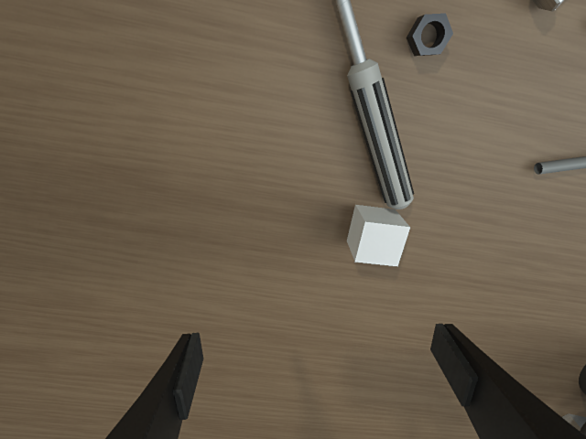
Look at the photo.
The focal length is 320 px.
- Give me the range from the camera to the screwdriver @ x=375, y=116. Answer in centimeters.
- 15.2 cm
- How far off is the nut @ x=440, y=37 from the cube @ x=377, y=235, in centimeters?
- 9.7 cm
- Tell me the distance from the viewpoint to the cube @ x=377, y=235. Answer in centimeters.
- 16.8 cm
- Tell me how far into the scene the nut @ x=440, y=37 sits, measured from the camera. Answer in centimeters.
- 14.8 cm
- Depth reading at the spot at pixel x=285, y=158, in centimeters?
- 17.4 cm
